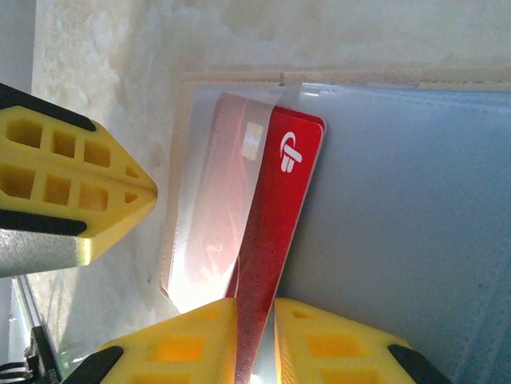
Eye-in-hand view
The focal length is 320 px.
### Which side of the photo is the card holder at pixel (383, 225) not on, left or right?
left

### Looking at a transparency of this image from its reverse side, is the card holder at pixel (383, 225) to the right or left?
left

